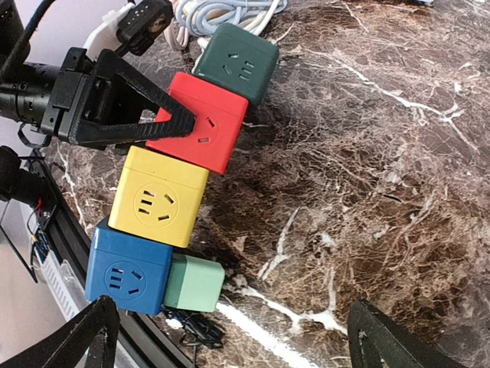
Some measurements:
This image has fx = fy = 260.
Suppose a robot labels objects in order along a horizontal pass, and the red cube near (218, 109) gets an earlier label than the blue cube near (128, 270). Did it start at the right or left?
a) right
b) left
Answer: a) right
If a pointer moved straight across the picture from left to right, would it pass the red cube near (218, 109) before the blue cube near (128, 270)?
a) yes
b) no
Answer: b) no
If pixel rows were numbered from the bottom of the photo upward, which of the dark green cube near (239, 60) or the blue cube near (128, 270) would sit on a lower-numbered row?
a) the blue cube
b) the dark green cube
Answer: a) the blue cube
